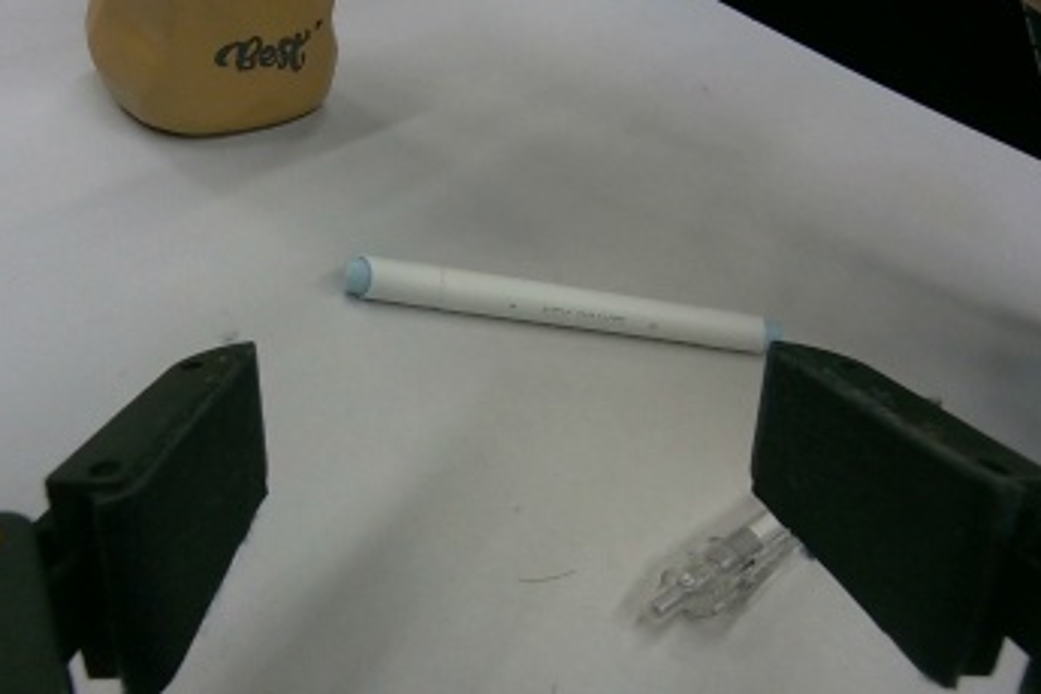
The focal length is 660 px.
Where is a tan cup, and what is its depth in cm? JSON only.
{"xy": [212, 37], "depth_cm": 20.0}
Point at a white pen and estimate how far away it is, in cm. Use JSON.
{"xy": [384, 279], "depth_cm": 19.0}
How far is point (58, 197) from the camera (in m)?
0.193
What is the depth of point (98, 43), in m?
0.209
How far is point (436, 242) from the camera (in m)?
0.222
